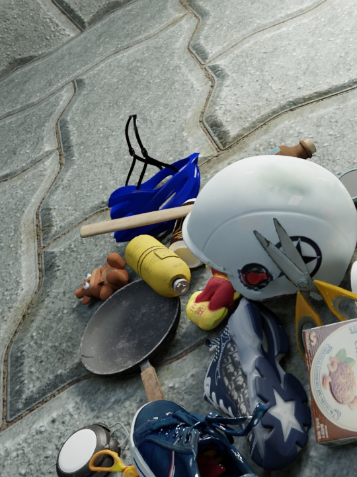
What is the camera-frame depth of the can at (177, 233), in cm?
114.3
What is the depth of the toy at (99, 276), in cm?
118.7
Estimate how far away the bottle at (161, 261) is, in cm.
105.2
